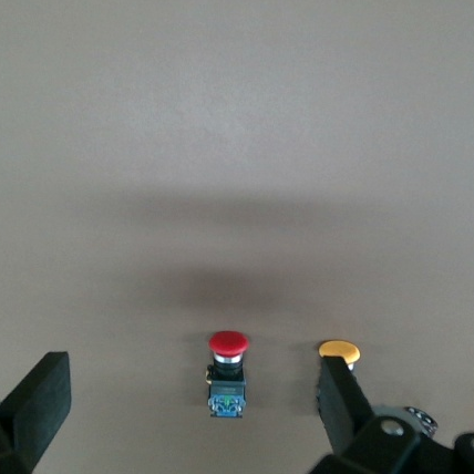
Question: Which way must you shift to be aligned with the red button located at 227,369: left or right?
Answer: Right.

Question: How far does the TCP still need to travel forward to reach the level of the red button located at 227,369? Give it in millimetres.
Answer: 237 mm.

